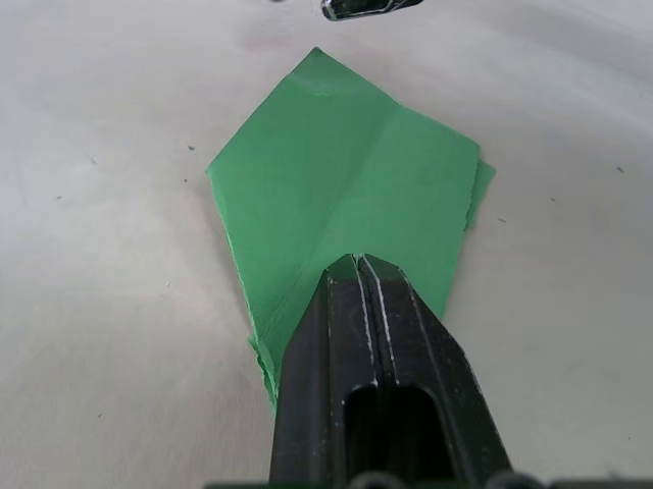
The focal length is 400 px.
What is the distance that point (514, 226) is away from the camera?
0.128 m

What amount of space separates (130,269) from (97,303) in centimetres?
1.1

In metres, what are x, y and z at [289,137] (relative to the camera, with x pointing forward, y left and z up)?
(0.128, 0.012, 0.034)

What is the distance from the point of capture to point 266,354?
0.305 ft

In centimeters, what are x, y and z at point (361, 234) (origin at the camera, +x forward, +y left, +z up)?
(11.4, -1.0, 0.2)

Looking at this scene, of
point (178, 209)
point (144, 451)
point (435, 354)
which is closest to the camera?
point (435, 354)

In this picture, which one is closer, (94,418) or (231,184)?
(94,418)

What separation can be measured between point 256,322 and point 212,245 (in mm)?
25

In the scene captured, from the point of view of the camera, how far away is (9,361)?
8.8 cm

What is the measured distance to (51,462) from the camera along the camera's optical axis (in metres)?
0.079

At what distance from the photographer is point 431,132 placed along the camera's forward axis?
0.144m

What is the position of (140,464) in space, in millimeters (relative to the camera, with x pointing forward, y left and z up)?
(81, 38, -45)

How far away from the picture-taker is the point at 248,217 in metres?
0.111

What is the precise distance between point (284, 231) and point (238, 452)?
5.4 centimetres

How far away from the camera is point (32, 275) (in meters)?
0.099

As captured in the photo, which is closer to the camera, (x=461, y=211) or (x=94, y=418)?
(x=94, y=418)

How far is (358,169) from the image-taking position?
0.127 meters

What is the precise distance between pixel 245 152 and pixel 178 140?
2.3cm

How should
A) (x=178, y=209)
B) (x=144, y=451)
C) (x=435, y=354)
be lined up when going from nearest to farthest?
(x=435, y=354)
(x=144, y=451)
(x=178, y=209)

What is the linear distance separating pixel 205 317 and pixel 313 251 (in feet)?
0.105

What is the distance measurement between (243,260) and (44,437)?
56 millimetres

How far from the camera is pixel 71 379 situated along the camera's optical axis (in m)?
0.088

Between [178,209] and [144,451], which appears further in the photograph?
[178,209]
